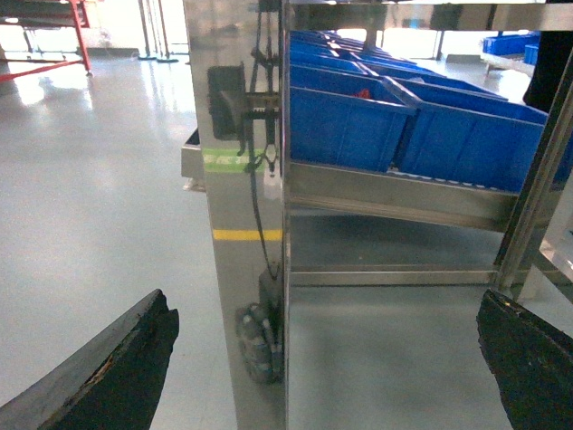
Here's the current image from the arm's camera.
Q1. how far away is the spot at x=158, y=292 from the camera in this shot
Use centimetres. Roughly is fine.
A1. The distance from the camera to the spot at x=158, y=292 is 9 cm.

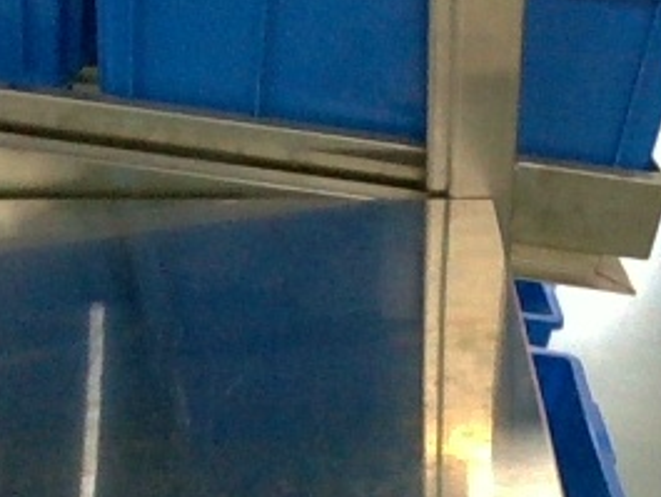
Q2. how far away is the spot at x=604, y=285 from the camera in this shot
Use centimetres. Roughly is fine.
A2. The distance from the camera to the spot at x=604, y=285 is 83 cm.

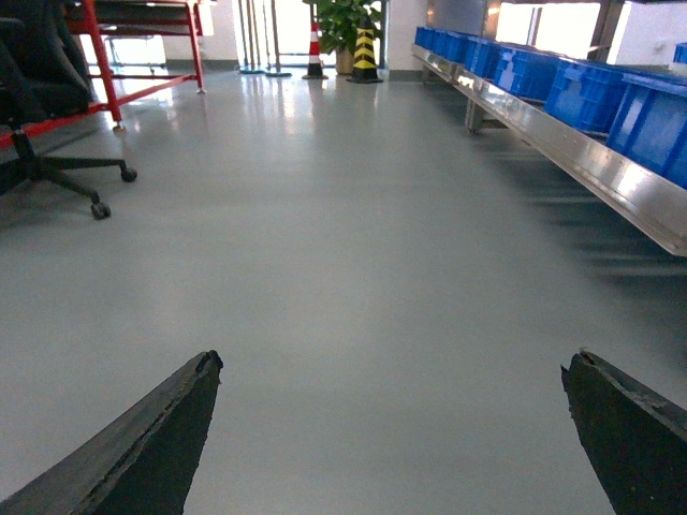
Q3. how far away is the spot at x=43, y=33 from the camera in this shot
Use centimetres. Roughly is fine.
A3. The distance from the camera to the spot at x=43, y=33 is 134 cm.

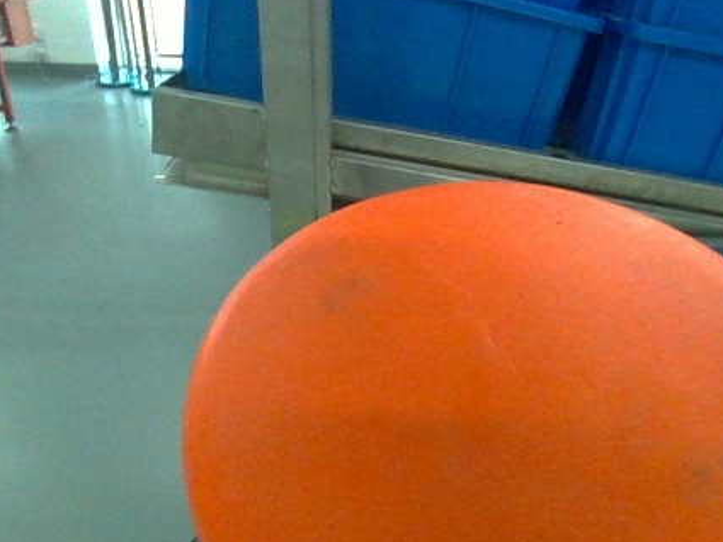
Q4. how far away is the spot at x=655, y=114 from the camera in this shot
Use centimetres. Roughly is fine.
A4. The distance from the camera to the spot at x=655, y=114 is 77 cm.

